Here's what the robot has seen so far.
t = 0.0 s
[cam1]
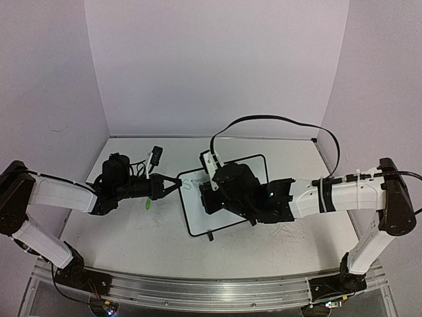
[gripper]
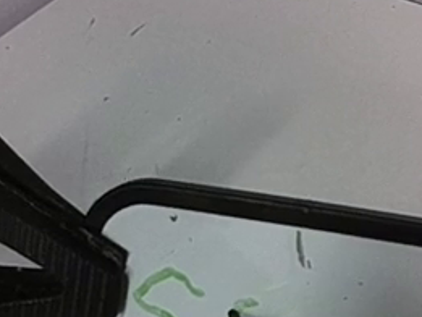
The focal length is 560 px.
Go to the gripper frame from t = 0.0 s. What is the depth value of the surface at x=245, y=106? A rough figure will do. about 47 centimetres
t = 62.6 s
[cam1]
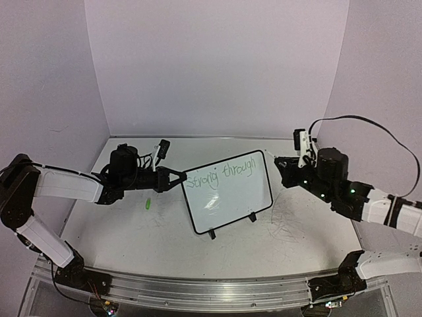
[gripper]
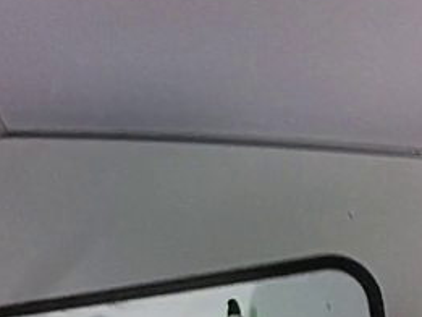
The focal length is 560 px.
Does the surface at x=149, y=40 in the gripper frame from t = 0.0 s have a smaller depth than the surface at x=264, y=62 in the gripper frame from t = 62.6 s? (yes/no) yes
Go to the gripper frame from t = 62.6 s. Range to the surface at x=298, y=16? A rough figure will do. about 59 centimetres
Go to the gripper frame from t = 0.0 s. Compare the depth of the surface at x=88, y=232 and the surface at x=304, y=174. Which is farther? the surface at x=304, y=174
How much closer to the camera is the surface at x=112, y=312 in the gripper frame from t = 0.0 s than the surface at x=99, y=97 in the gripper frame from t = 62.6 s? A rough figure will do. 66 centimetres
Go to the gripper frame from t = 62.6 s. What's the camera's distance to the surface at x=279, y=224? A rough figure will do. about 53 centimetres
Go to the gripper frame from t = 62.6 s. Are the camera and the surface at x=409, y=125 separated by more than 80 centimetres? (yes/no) no
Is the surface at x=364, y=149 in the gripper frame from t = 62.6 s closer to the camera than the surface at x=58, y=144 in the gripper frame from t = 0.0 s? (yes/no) no
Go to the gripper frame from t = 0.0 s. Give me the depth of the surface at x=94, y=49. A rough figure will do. about 56 centimetres
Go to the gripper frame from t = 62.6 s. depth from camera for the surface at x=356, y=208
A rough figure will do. about 52 centimetres
